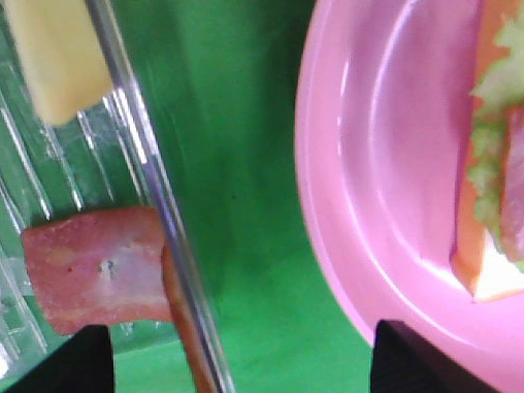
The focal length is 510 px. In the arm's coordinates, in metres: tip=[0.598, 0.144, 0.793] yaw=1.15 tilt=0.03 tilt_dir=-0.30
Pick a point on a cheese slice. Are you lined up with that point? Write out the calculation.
Cheese slice: pixel (64, 67)
Spot straight below the gripper: (237, 250)
Error right in the image ≈ -0.030 m
Error up in the image ≈ 0.068 m
Image right, in the arm's axes = (cos(yaw), sin(yaw)) = (cos(1.15), sin(1.15)) = (0.408, 0.913)
Image up, in the arm's axes = (-sin(yaw), cos(yaw)) = (-0.913, 0.408)
Move = error right × image right + error up × image up = -0.030 × (0.408, 0.913) + 0.068 × (-0.913, 0.408) = (-0.074, 0.000) m
Goal = tip + move = (0.598, 0.144) + (-0.074, 0.000) = (0.524, 0.144) m
Distance to move = √((-0.074)² + 0.000²) = 0.074 m
Lined up (within 0.02 m)? 0.074 ≥ 0.02, so no
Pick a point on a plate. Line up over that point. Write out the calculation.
Plate: pixel (385, 105)
Spot straight below the gripper: (237, 250)
Error right in the image ≈ 0.043 m
Error up in the image ≈ 0.051 m
Image right, in the arm's axes = (cos(yaw), sin(yaw)) = (cos(1.15), sin(1.15)) = (0.408, 0.913)
Image up, in the arm's axes = (-sin(yaw), cos(yaw)) = (-0.913, 0.408)
Move = error right × image right + error up × image up = 0.043 × (0.408, 0.913) + 0.051 × (-0.913, 0.408) = (-0.029, 0.060) m
Goal = tip + move = (0.598, 0.144) + (-0.029, 0.060) = (0.569, 0.204) m
Distance to move = √((-0.029)² + 0.060²) = 0.067 m
Lined up before the move (within 0.02 m)? 0.067 ≥ 0.02, so no
